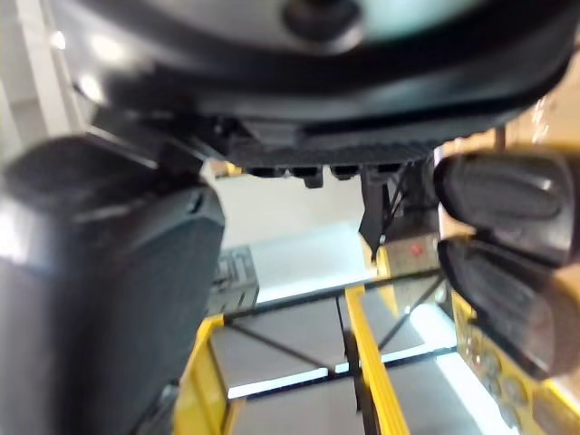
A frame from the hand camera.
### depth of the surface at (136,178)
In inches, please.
2.0 inches

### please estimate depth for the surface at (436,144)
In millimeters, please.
66 millimeters

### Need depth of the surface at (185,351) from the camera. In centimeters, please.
7.3 centimeters

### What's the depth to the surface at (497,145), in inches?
15.1 inches

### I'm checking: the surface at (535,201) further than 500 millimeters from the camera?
No

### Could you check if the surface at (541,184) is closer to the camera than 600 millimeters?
Yes

